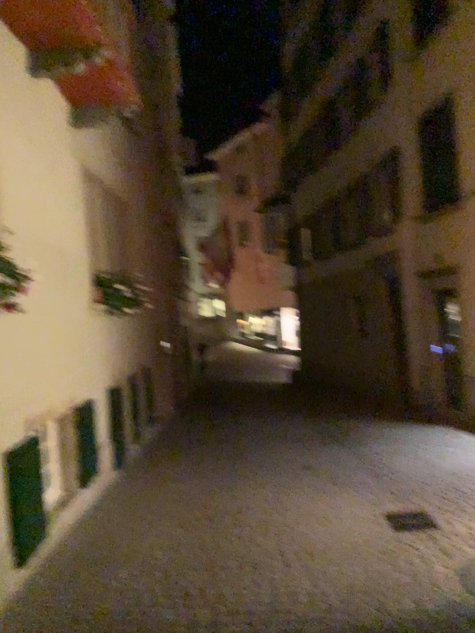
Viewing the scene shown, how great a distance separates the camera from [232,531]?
4.71m

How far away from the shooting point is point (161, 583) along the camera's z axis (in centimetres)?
373

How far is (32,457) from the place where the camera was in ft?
12.3

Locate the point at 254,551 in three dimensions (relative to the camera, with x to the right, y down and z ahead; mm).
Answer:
(148, 1939, 4242)

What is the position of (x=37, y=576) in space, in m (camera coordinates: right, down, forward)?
(-1.48, 1.99, 3.94)

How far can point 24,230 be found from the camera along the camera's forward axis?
13.1 ft

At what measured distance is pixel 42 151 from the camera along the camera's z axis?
4.35 meters

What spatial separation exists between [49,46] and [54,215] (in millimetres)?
1334

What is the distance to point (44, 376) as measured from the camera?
4309 millimetres

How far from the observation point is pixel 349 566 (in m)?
3.89

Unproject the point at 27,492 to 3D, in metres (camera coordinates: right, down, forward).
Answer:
(-1.45, 1.26, 3.66)

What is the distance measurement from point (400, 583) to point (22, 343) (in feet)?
10.2

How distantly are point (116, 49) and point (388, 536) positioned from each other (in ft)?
15.5

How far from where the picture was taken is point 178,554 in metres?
4.25

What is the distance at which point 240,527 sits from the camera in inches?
190
